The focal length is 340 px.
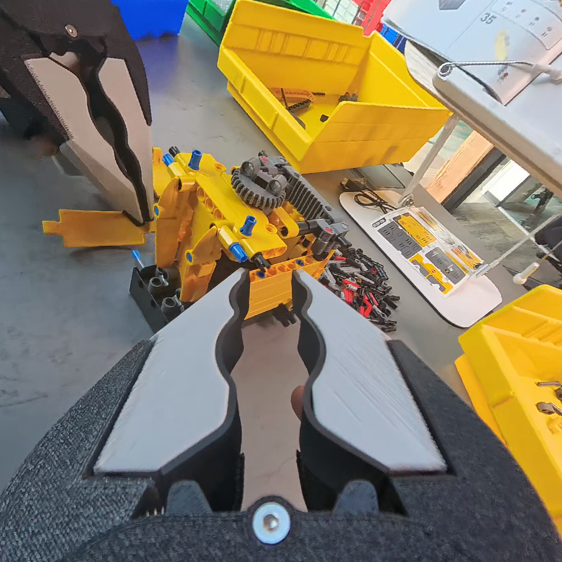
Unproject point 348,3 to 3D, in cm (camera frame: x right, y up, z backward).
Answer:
(85.1, 351.4, -464.1)

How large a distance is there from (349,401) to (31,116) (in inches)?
9.53

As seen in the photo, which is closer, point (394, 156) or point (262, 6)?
point (262, 6)

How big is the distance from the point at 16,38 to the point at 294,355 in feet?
0.807

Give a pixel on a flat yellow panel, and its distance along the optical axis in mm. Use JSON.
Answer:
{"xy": [96, 228], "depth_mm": 232}

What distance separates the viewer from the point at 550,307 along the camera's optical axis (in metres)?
0.283

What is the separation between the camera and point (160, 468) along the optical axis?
60mm

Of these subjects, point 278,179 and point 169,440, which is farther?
point 278,179

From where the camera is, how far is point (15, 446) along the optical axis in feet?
0.471

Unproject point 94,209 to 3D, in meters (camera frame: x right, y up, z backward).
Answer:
(-0.143, 0.052, -0.257)

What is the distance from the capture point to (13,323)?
0.585ft

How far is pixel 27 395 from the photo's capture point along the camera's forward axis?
159 mm

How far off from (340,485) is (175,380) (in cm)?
4.4

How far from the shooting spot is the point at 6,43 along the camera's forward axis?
0.601 ft

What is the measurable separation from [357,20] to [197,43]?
5060mm

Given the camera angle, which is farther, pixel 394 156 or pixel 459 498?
pixel 394 156

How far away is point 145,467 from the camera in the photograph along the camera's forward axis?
60 millimetres

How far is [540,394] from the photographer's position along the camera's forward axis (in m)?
0.346
